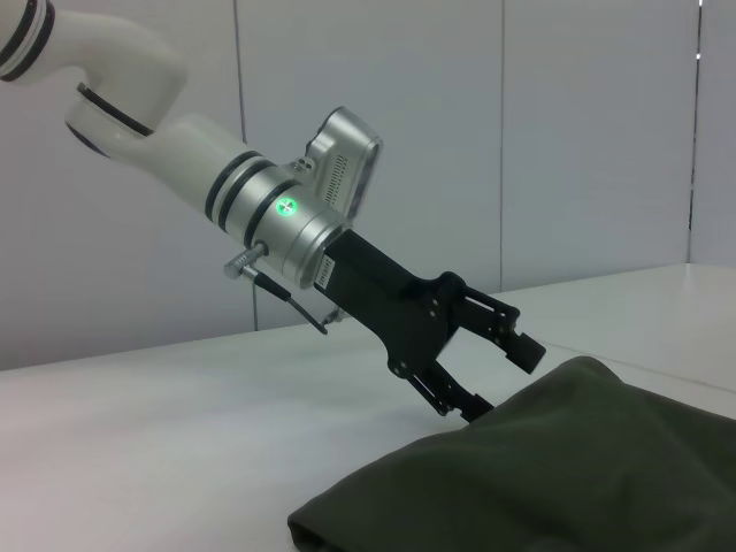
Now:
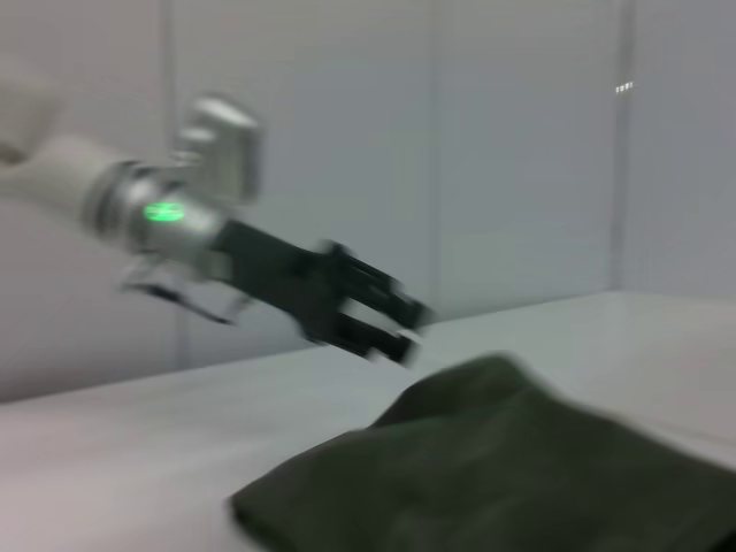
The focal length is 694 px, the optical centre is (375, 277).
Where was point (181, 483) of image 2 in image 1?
[262, 438]
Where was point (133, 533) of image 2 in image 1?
[221, 482]
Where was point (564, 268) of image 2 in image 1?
[636, 240]
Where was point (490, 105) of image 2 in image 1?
[563, 70]
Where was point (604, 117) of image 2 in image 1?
[683, 83]
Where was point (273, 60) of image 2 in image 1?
[344, 26]
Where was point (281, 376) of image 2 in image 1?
[350, 342]
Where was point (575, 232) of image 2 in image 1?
[649, 203]
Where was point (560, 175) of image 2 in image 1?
[635, 143]
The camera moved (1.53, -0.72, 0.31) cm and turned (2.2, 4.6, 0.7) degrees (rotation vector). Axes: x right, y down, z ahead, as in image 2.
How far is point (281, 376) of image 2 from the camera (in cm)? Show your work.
Same point in image 1: (350, 342)
Lens distortion: small
Corrected for the turn = (350, 342) rotated by (-2.2, -4.6, -0.7) degrees = (295, 370)
Parallax in x = 295 - 281 = 14 px
Pixels from centre = 295 - 375 = -80 px
Depth = (focal length × move right - pixels from centre × move ahead) / parallax = (694 × 1.53 - (-80) × 0.31) / 14 = (1061.82 - (-24.8)) / 14 = 1086.62 / 14 = 77.6 cm
